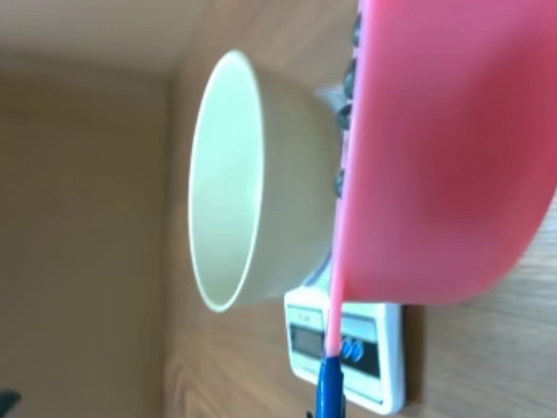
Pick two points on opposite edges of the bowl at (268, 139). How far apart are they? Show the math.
Physical size ≈ 13.6 cm
Edge pixels: (251, 302), (273, 73)
Apparent size = sqrt((273 - 251)^2 + (302 - 73)^2) = 230 px
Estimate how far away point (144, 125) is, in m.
1.05
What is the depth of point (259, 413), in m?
0.57
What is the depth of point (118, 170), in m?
1.03
